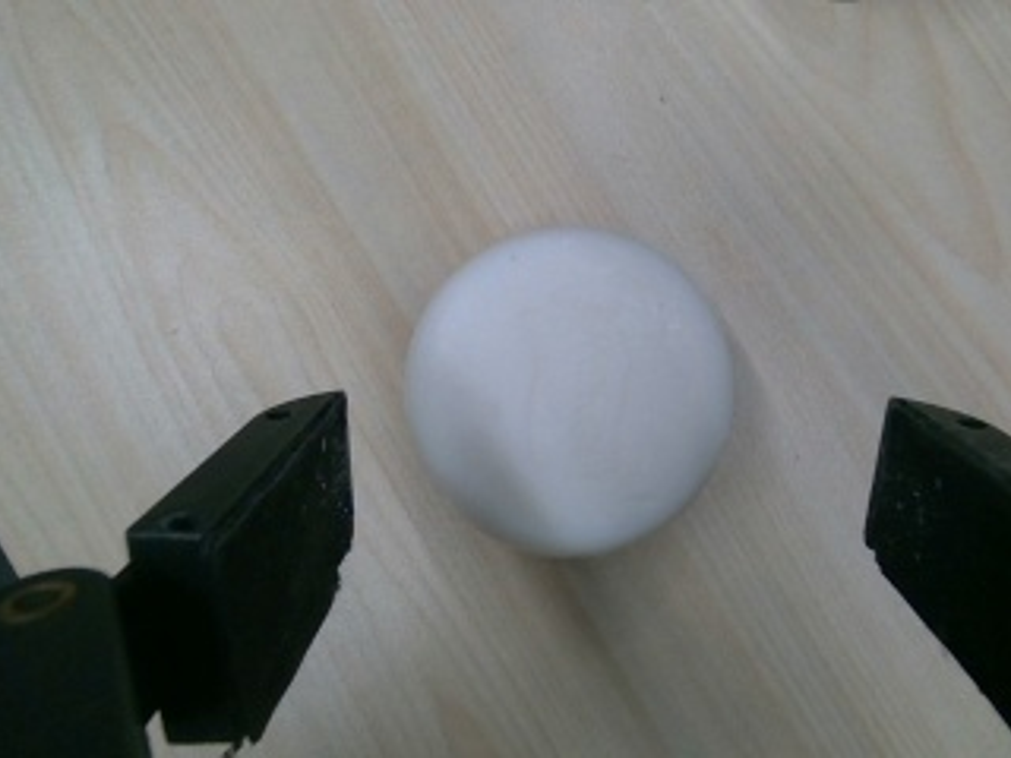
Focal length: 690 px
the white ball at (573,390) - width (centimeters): 6.1
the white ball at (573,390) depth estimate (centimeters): 12.8
